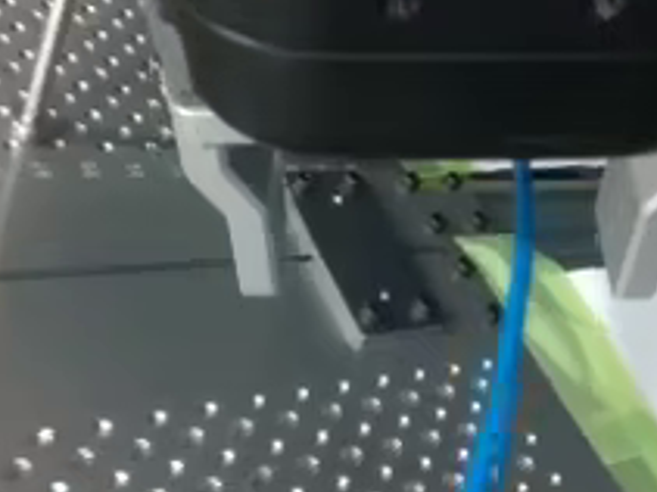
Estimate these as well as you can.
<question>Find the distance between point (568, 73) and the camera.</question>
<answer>3.3 in.</answer>
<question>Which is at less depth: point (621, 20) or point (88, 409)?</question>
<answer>Point (621, 20).</answer>
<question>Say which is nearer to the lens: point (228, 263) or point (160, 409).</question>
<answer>Point (160, 409).</answer>
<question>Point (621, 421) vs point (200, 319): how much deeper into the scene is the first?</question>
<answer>2.4 in.</answer>
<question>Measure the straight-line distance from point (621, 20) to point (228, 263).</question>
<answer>13.3 in.</answer>
